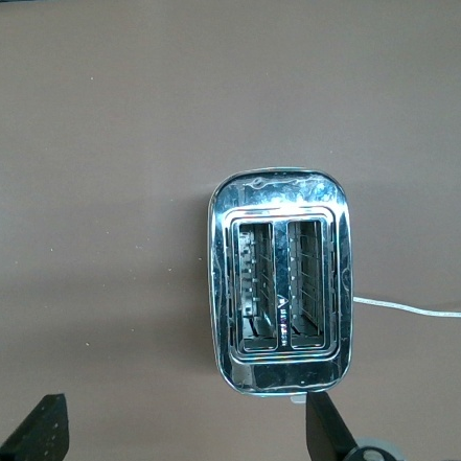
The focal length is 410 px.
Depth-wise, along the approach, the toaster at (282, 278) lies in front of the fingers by twenty-seven centimetres.
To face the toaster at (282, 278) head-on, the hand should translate nine centimetres right and zero centimetres up.
